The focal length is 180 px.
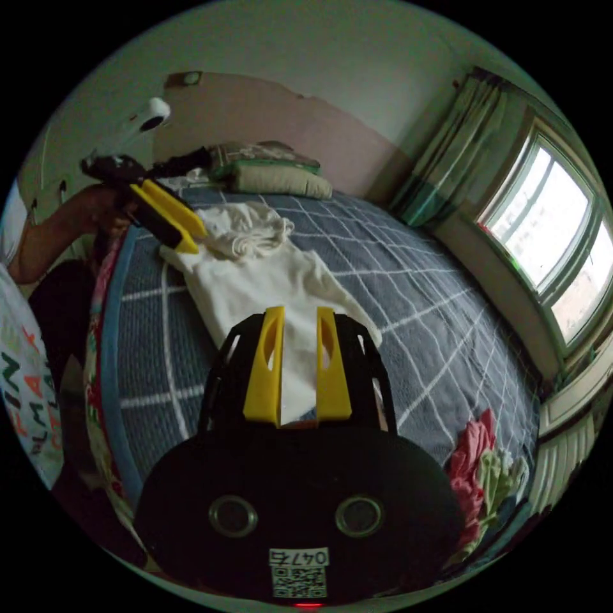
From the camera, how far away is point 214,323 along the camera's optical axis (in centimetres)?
25.8

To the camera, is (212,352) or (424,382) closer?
(212,352)

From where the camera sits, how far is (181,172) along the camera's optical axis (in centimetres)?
52.0

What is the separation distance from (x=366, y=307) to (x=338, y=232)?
36.7 cm

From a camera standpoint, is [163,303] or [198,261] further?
[198,261]

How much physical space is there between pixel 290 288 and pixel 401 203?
1509mm

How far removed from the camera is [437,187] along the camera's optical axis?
98.1 centimetres

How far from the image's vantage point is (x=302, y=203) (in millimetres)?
726

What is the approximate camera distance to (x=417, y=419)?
299 mm

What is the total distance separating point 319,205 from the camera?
782 millimetres

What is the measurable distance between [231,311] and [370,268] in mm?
448

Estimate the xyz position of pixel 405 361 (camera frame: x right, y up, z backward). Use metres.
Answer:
(0.235, -0.119, -0.380)

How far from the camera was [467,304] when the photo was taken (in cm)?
77.2

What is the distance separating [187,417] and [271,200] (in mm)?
748

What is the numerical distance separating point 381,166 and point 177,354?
172.6 centimetres

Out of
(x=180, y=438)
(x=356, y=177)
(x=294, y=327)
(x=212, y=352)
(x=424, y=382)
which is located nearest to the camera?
(x=180, y=438)

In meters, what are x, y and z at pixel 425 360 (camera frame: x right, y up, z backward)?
(0.316, -0.132, -0.406)

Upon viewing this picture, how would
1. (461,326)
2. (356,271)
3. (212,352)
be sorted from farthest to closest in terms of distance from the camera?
(461,326), (356,271), (212,352)

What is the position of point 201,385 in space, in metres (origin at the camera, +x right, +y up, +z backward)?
(-0.150, -0.106, -0.215)

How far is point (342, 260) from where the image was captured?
516 millimetres

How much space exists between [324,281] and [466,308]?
2.946ft

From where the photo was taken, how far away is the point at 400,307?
1.604 ft

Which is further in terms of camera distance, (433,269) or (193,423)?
(433,269)
